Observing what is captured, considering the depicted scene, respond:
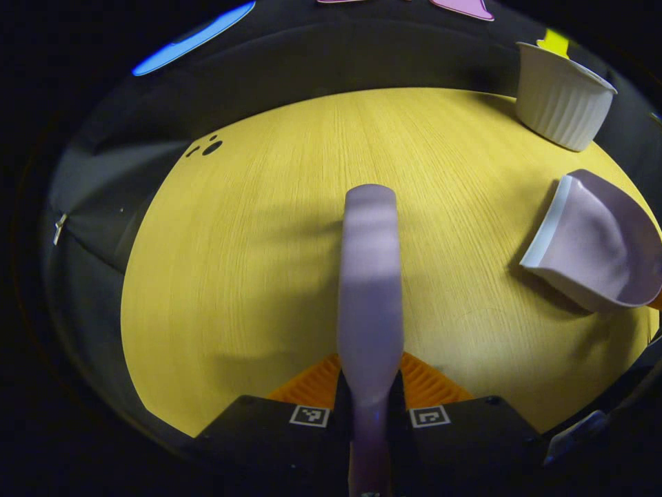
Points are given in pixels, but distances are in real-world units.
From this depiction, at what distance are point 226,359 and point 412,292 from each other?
187mm

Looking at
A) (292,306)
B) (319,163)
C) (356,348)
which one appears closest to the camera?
(356,348)

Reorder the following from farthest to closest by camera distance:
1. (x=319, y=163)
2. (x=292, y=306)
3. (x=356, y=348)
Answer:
(x=319, y=163) → (x=292, y=306) → (x=356, y=348)

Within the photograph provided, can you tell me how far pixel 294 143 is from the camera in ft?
1.024

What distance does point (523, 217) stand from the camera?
6.59 inches

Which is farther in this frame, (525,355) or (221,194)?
(221,194)

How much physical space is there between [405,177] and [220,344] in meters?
0.283

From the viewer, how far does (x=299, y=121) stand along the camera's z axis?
1.158 feet

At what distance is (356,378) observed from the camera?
0.094 meters

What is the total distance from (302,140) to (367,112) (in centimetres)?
13.6

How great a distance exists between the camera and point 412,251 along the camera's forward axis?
0.593ft

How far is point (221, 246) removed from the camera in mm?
238

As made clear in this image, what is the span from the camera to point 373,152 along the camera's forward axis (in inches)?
10.38

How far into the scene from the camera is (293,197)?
0.250m

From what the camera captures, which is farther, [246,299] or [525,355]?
[246,299]

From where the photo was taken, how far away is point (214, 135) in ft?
1.432

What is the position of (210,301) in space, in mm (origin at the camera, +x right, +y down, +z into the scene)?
(-130, 62, 205)

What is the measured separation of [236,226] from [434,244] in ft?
0.712

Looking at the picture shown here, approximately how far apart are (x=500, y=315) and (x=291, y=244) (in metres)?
0.206

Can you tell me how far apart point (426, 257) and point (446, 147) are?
195mm

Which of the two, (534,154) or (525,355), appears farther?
(534,154)

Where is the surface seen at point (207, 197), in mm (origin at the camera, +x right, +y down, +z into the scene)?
(-196, -88, 299)

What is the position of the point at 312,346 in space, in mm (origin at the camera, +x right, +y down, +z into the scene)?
(-17, 88, 160)
